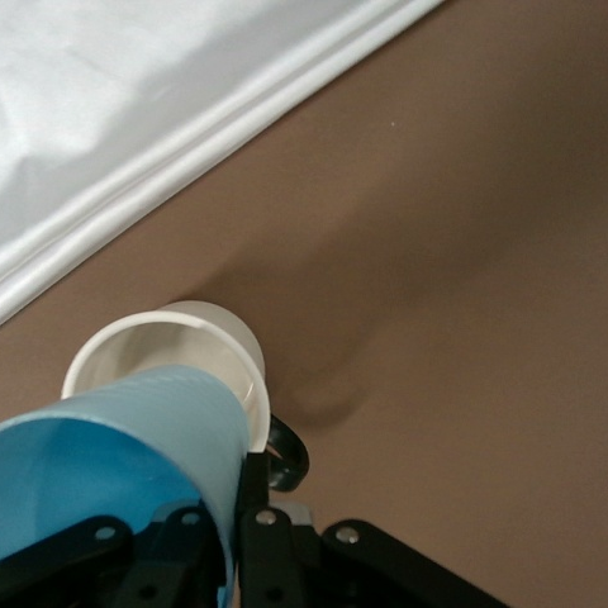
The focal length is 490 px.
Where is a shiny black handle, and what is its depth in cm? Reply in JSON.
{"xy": [289, 457], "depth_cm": 26.4}
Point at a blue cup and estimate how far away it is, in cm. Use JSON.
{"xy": [104, 468], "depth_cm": 17.9}
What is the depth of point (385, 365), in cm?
29.9
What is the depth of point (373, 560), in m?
0.10
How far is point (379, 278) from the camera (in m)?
0.29
